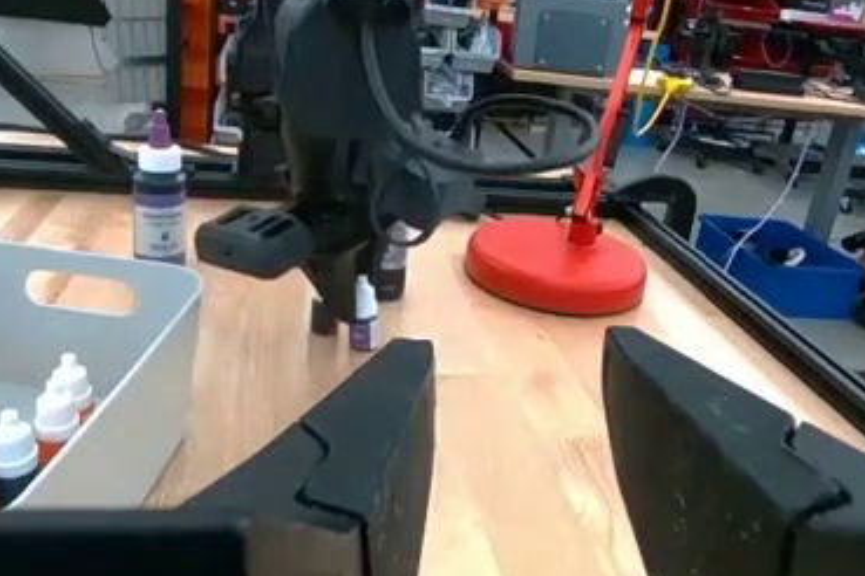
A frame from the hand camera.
Query: How far is the cap located at [12, 443] from the end effector fingertips (centimetres)?
Result: 26.4 centimetres
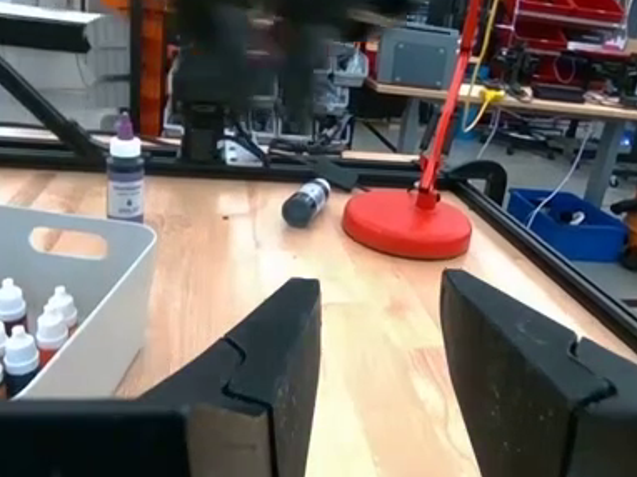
Query: How far is the cap located at [10, 304] from the end effector fingertips (centimetres)?
Result: 30.6 centimetres
